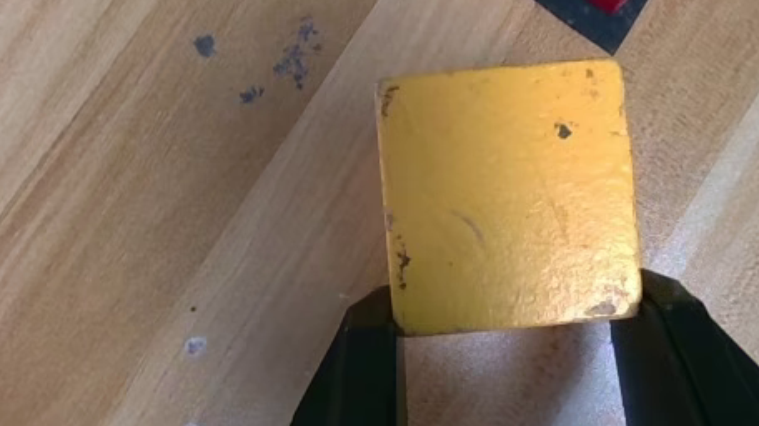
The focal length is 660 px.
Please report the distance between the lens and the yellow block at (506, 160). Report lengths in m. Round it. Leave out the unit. 0.10
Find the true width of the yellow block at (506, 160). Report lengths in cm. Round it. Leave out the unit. 4
